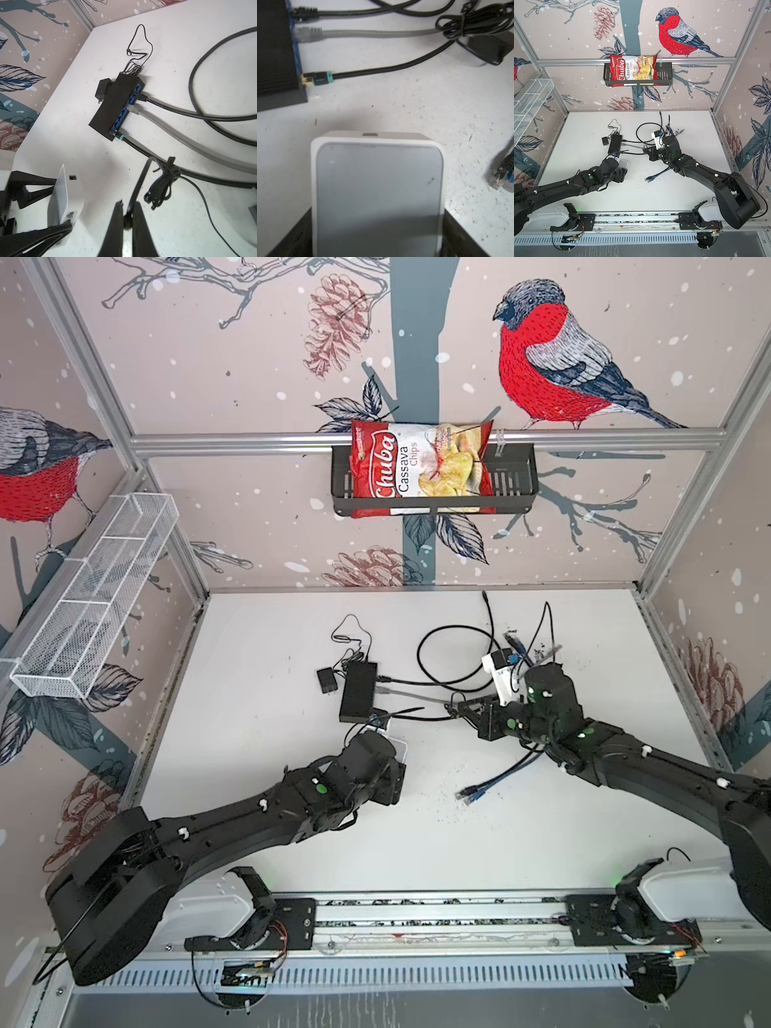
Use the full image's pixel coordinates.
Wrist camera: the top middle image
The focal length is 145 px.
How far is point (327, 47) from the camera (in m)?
0.191
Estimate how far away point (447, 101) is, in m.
0.190
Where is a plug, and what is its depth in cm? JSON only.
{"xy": [320, 78], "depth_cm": 16.1}
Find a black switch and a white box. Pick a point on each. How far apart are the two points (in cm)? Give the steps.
Black switch: at (260, 55), depth ≈ 14.8 cm
White box: at (377, 189), depth ≈ 7.2 cm
Gap across the image ≈ 15.4 cm
Depth gap = 14.8 − 7.2 = 7.6 cm
Total distance = √(gap across the image² + depth gap²) = √(15.4² + 7.6²) = 17.2 cm
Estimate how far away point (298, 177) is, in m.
0.148
